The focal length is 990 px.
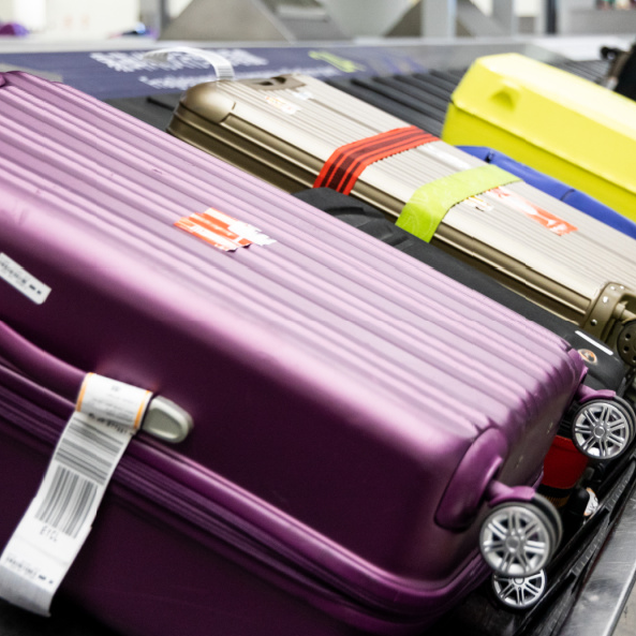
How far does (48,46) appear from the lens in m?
4.05

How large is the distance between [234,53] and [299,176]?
6.36 ft

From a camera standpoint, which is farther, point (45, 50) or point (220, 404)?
point (45, 50)

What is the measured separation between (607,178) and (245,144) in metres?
1.11

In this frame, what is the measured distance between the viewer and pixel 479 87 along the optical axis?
2.40 metres

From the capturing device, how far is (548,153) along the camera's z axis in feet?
7.77

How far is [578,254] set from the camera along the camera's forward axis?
1630 millimetres

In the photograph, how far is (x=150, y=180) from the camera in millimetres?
1128

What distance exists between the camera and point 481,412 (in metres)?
0.87

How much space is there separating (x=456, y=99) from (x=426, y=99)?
4.39 feet

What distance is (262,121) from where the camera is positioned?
158 centimetres

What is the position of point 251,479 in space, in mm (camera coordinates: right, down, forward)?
(-57, 139, 846)

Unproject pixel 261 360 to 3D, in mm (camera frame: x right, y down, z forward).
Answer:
(-47, 36, 825)

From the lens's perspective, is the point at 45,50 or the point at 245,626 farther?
the point at 45,50

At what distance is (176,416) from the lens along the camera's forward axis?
0.85 m

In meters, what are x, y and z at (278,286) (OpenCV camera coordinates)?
(-0.04, -0.03, 0.96)

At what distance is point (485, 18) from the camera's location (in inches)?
320

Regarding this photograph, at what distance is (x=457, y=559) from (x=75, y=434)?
1.18ft

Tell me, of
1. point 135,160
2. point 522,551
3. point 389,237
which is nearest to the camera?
point 522,551

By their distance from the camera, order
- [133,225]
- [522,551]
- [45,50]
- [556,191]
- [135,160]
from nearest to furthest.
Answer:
[522,551] → [133,225] → [135,160] → [556,191] → [45,50]

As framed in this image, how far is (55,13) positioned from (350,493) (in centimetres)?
2824

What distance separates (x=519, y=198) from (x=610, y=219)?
1.37 ft

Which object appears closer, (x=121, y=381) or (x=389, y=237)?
(x=121, y=381)
